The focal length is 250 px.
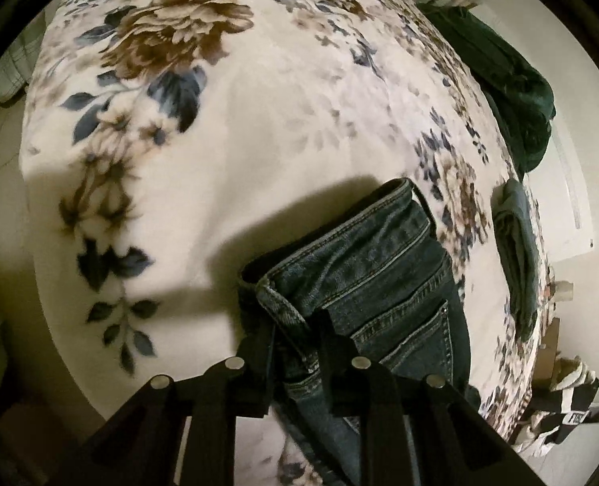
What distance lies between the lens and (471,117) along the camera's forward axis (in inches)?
14.07

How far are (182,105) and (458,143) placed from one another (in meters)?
0.352

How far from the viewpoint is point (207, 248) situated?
14.1 cm

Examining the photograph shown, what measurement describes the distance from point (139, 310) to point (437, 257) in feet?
0.715

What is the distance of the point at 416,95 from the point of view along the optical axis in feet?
0.813

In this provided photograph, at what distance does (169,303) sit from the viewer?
13.0cm

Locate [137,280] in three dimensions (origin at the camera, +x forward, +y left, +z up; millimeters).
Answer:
(122, 99, -22)

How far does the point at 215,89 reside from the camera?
5.82 inches

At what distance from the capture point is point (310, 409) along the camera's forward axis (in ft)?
0.396

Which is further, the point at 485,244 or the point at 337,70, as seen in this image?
the point at 485,244

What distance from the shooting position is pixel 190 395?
0.196ft

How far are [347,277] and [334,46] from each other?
0.237 m

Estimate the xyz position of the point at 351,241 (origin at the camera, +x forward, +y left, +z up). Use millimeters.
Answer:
(136, -30, 1)

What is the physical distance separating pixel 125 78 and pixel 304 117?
14.9 centimetres

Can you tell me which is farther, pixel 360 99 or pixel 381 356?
pixel 360 99

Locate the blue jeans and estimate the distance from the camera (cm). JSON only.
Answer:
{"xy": [389, 276], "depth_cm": 14.7}

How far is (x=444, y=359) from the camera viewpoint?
0.167 meters

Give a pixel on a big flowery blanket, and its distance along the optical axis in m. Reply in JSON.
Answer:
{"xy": [252, 147], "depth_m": 0.153}

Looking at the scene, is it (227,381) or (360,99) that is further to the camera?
(360,99)
